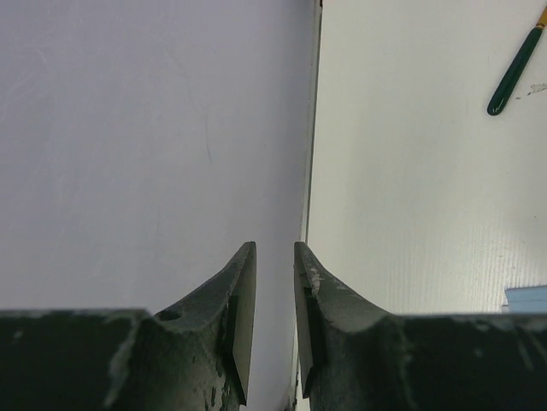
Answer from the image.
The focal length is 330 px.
Along the camera's viewing axis, pixel (488, 159) is 33.5 centimeters out.
The distance separating pixel (37, 50) and pixel (80, 241) is roughly 18.2 centimeters.
Looking through the camera, pixel (81, 272) is about 33.8 centimeters away.
The depth at pixel (462, 18) is 35.9 centimeters.
The estimated depth of pixel (322, 280) from the camera is 9.8 centimeters.
In this image, the depth of pixel (80, 241) is roughly 33.6 centimeters.
The straight-line distance between pixel (238, 214) and pixel (462, 18) is 35.7 centimeters.
